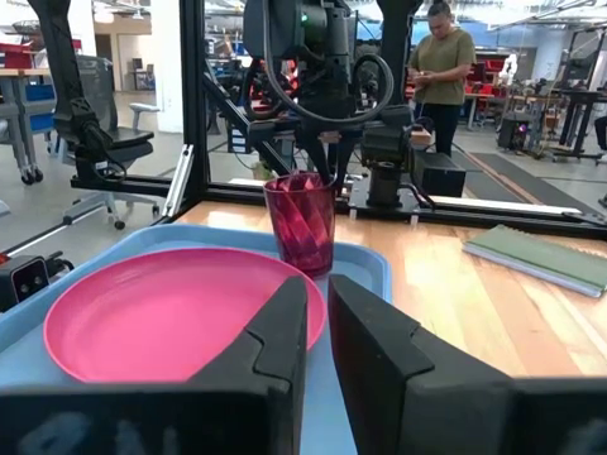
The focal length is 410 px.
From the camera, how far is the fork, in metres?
I don't see a fork.
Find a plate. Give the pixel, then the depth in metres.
176,310, 0.42 meters
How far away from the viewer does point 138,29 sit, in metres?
It's roughly 4.90 meters from the lens.
